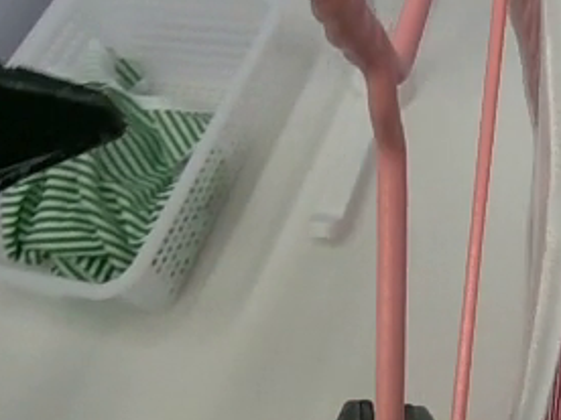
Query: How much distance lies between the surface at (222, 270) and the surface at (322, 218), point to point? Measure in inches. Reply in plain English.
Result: The straight-line distance between the surface at (222, 270) and the surface at (322, 218) is 4.2 in.
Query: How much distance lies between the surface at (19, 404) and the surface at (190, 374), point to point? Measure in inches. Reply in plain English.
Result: The straight-line distance between the surface at (19, 404) and the surface at (190, 374) is 6.5 in.
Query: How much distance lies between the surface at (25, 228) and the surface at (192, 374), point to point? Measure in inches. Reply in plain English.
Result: The straight-line distance between the surface at (25, 228) and the surface at (192, 374) is 8.6 in.
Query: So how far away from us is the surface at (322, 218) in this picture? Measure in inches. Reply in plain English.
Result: From the lens, the surface at (322, 218) is about 27.9 in away.
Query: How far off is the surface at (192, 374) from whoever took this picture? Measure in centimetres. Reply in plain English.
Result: The distance between the lens and the surface at (192, 374) is 68.6 cm.
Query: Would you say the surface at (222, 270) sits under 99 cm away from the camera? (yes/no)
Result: Yes
